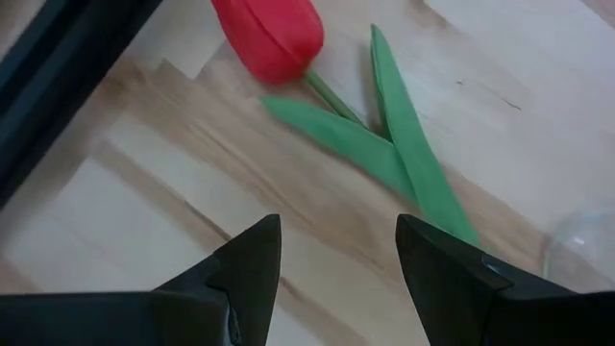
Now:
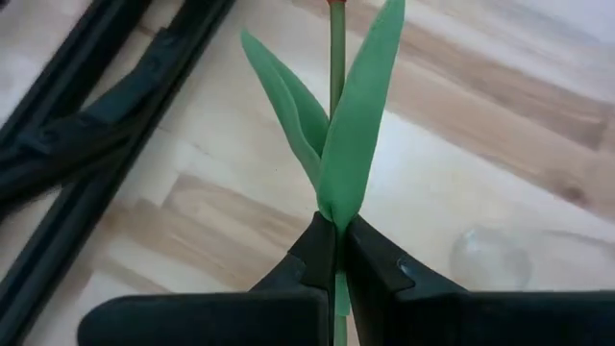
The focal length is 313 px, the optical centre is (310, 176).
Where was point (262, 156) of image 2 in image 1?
[360, 34]
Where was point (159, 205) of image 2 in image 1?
[190, 80]
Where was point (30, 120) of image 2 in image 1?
out of view
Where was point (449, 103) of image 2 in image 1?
out of view
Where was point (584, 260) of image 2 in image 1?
out of view
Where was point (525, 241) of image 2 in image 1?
out of view
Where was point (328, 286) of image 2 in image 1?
on the gripper
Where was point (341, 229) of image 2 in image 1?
on the gripper
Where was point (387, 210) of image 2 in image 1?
[529, 157]
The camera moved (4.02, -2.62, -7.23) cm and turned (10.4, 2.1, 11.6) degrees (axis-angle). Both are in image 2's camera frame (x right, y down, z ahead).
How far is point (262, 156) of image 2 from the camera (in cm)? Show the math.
In image 1: (360, 34)
Lens distortion: small
Corrected for the turn = (360, 34) rotated by (-10.4, -2.1, -11.6) degrees = (324, 93)
Parallax in y = 93 - 156 = -63 px
Pixels from centre = 93 - 176 = -83 px
Depth = (focal length * move down - pixels from centre * move ahead) / parallax = (313 * (-2.62) - (-83) * (-7.23)) / (-63) = (-820.06 - 600.09) / (-63) = -1420.15 / (-63) = 22.5 cm
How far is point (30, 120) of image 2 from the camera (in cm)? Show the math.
In image 1: out of view, so can't triangulate
Depth by eye: about 20.0 cm
